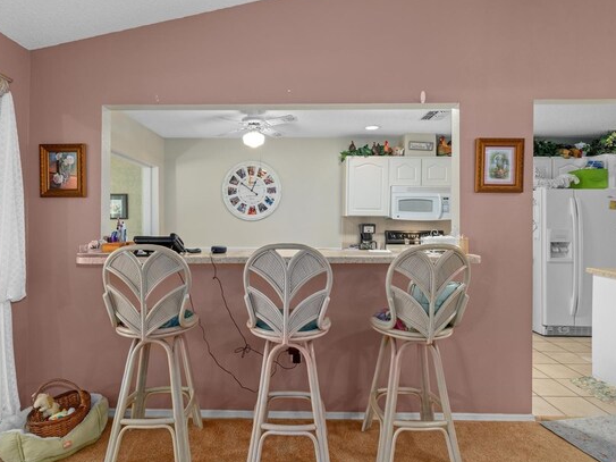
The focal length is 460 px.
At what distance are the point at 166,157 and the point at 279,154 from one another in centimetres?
146

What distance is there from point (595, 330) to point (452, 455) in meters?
2.22

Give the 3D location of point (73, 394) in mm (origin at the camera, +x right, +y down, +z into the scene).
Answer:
(-1392, 967, 2657)

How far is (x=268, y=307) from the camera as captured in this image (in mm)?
2122

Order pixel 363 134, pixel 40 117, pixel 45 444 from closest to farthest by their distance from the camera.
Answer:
pixel 45 444, pixel 40 117, pixel 363 134

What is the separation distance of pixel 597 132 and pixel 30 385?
6.18 m

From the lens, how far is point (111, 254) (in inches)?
82.7

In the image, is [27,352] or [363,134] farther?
[363,134]

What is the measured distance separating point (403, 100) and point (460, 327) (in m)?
1.44

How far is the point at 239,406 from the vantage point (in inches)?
112

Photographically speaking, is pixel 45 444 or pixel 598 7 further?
pixel 598 7

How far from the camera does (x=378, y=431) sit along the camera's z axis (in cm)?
267

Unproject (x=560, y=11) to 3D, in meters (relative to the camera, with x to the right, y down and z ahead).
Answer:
(1.54, -1.33, 2.82)

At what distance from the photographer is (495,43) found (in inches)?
111

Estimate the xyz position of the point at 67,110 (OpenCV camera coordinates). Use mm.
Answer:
(-1502, -750, 2787)

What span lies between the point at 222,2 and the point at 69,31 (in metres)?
0.93

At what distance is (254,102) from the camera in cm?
283

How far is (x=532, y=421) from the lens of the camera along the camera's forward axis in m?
2.84

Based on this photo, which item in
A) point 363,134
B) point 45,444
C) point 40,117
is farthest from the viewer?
point 363,134

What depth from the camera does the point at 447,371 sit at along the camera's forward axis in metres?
2.84

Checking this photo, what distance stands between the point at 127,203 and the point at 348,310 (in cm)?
383

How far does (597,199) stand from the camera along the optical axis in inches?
190

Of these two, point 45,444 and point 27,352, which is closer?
point 45,444
